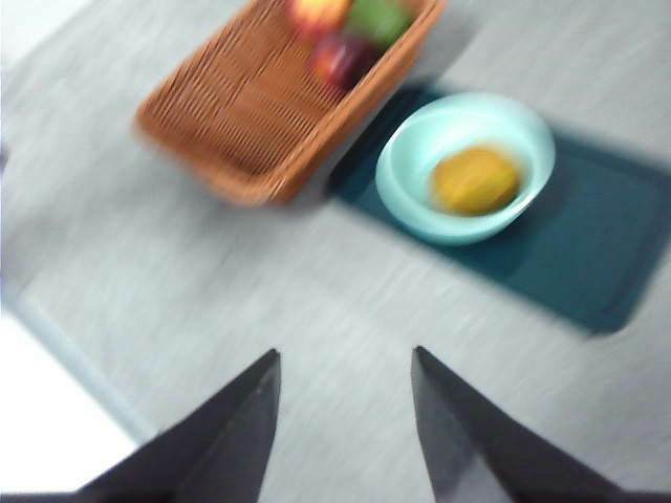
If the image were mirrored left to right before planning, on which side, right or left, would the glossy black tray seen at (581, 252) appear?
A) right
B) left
B
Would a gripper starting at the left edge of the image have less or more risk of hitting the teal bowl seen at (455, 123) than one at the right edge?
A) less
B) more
A
